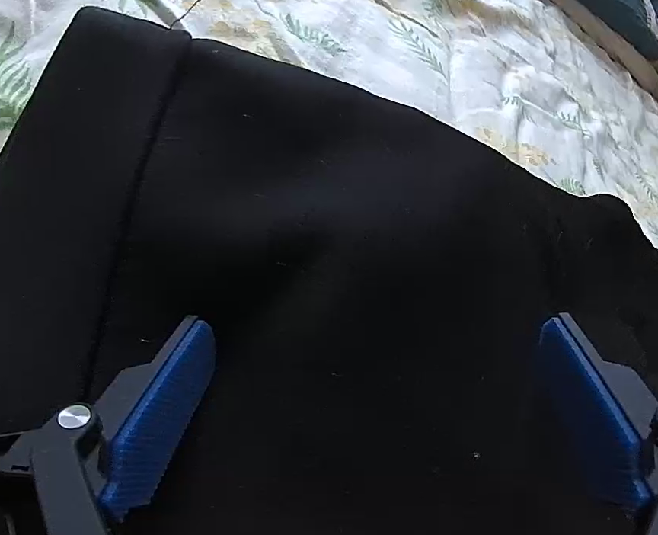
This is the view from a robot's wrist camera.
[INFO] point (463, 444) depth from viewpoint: 0.136 m
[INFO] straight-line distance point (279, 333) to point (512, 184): 0.133 m
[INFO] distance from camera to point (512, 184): 0.200 m
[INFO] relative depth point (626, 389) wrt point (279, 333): -0.052 m
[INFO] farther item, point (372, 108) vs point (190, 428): point (372, 108)
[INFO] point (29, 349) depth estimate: 0.094 m
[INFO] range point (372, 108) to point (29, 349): 0.147 m
